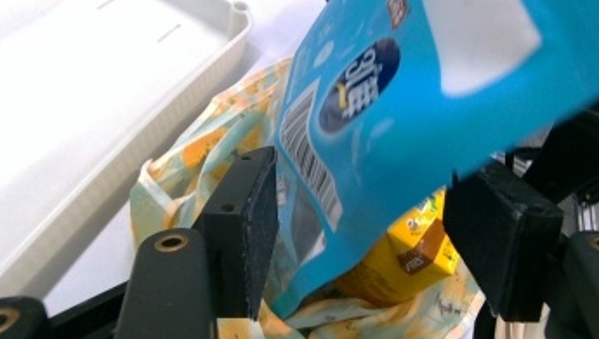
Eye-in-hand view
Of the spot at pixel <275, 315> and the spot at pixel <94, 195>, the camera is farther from the spot at pixel <94, 195>.
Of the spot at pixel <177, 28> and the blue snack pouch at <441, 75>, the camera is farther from the spot at pixel <177, 28>.
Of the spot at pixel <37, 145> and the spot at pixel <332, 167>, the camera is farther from the spot at pixel <37, 145>.
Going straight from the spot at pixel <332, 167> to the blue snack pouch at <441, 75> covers 4.5cm.
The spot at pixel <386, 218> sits 10.4cm from the camera.
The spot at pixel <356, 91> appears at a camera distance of 11.6cm.
